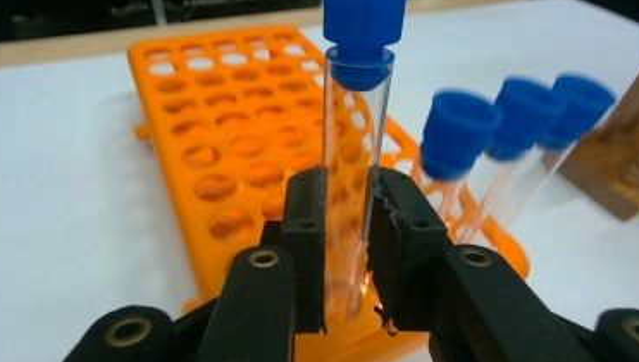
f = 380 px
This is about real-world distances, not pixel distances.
Tell me the distance between the spot at pixel (209, 4) and the spot at pixel (238, 114). Tell me briefly.
=> approx 82.4 inches
Am I right that the spot at pixel (117, 6) is closer to the camera than the spot at pixel (310, 340), or not?
=> no
The spot at pixel (328, 123) — depth? Tell me briefly.
=> Approximately 2.9 inches.
Distance of the spot at pixel (59, 195) from the lens? Answer in a sentence.
=> The depth is 8.4 inches.
